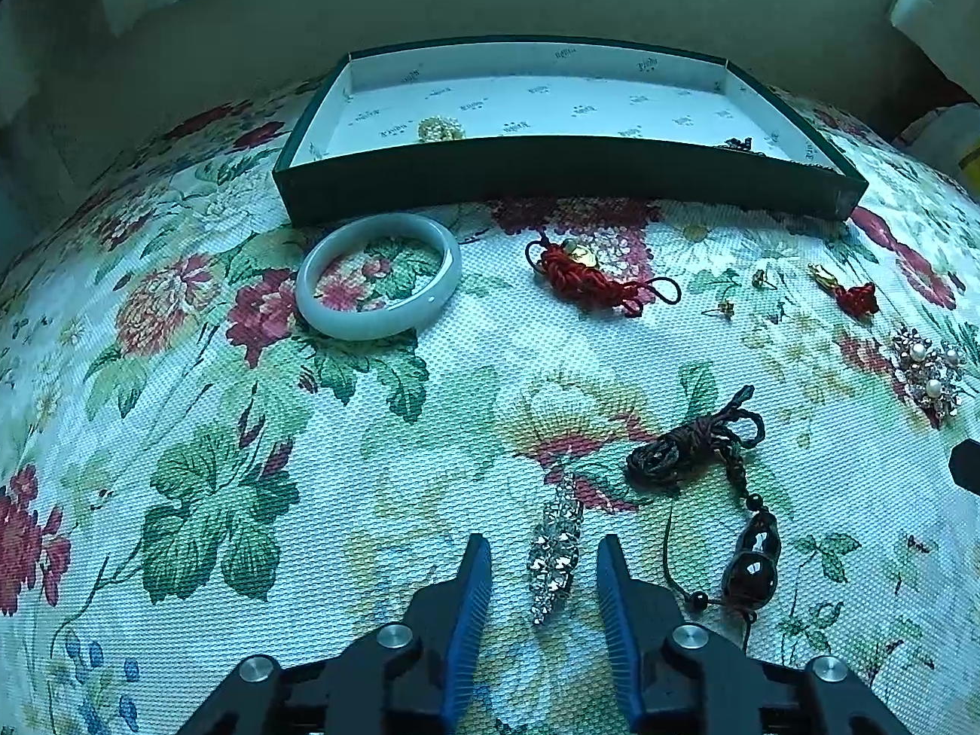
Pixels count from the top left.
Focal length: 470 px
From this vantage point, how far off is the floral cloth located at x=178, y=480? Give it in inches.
5.1 in.
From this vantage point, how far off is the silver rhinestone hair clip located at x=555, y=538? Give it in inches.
5.0 in.
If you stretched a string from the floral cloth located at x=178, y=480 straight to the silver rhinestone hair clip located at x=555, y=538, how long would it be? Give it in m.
0.137 m.
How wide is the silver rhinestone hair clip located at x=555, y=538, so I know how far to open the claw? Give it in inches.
0.5 in.
